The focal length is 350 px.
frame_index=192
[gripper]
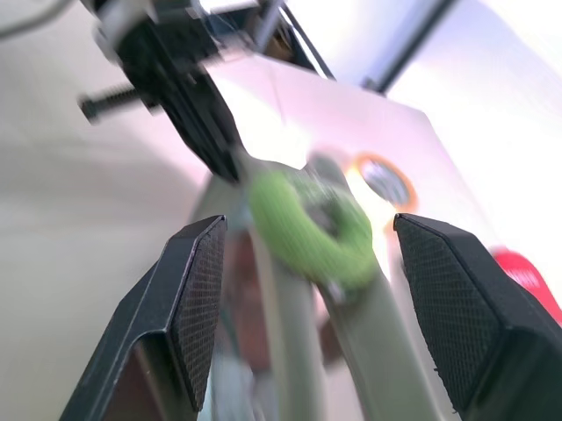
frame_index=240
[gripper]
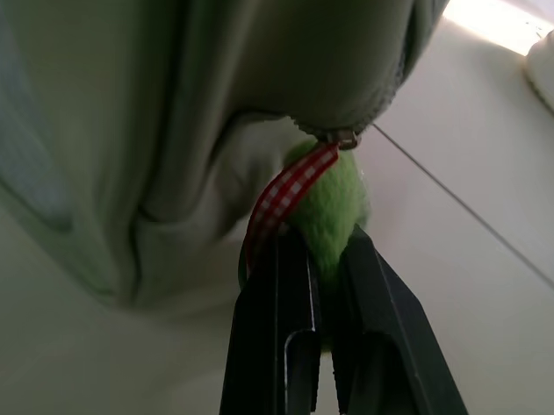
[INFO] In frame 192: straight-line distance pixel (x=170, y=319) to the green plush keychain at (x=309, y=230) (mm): 93
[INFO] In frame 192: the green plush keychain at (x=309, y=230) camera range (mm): 146
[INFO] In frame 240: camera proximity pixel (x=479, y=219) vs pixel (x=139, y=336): pixel (x=139, y=336)
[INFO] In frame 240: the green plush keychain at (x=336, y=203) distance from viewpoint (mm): 72
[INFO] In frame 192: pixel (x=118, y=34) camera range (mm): 198
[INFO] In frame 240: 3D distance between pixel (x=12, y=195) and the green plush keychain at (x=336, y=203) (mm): 88
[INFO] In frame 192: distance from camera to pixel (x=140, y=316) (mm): 60
